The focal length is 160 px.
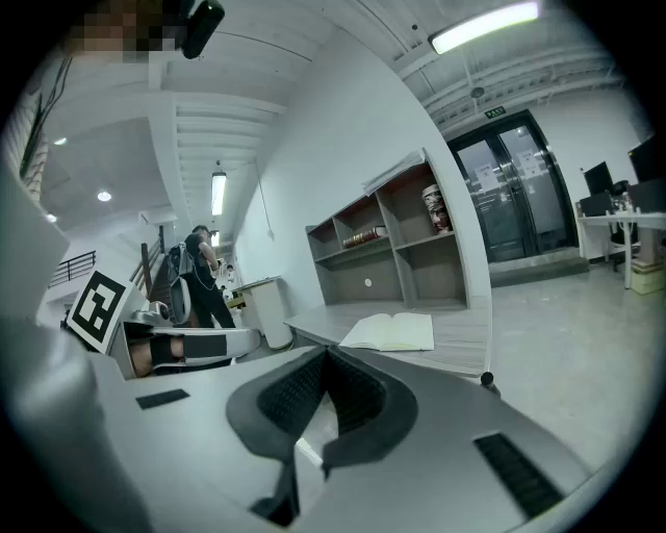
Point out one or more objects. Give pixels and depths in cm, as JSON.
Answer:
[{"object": "notebook", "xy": [394, 331], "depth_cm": 46.8}]

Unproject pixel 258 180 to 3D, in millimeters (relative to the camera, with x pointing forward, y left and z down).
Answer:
(1945, 1024, -1259)

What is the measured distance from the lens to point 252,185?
7.100 ft

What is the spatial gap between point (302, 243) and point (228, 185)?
7.040 ft

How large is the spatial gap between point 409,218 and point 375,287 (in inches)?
17.37

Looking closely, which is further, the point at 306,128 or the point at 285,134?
the point at 285,134

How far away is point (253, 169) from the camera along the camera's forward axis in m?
2.038

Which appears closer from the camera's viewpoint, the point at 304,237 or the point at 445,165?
the point at 445,165

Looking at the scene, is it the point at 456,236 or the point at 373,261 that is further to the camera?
the point at 373,261

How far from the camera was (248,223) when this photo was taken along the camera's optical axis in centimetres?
262.9

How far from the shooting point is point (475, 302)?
459 millimetres

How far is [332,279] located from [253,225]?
196.5 centimetres

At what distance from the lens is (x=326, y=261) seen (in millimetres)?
1159

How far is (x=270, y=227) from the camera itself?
1897 millimetres

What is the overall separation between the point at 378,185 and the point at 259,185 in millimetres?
2015

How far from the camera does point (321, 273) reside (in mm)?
1124

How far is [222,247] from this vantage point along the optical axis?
11.768 ft

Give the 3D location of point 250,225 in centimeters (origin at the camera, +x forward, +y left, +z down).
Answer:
(255.2, 142.4, -77.6)
